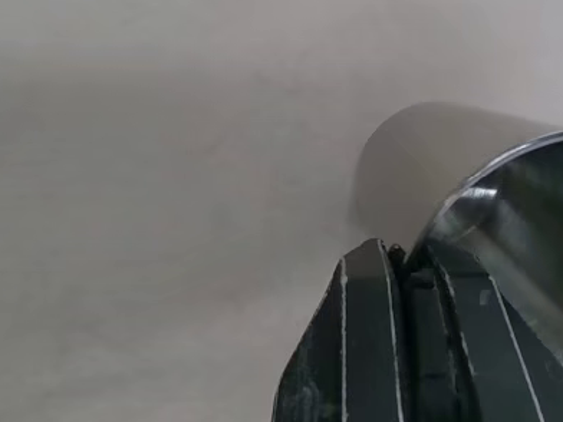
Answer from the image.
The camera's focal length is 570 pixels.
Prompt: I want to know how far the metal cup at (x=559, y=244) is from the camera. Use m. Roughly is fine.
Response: That's 0.12 m.

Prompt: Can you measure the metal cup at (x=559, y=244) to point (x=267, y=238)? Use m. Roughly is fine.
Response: Roughly 0.07 m in a straight line.

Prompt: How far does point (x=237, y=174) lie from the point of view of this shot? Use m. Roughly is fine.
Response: 0.15 m or so.

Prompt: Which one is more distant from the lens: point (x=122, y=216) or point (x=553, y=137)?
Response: point (x=122, y=216)

